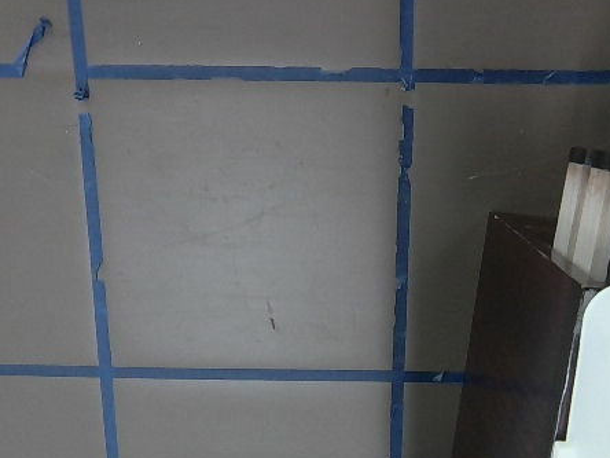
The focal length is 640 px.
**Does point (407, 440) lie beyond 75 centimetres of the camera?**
no

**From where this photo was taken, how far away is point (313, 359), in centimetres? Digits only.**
51

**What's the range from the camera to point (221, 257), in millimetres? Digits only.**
503

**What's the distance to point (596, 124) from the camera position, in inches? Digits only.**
18

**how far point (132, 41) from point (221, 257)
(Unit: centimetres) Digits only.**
17

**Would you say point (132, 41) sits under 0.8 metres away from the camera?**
yes

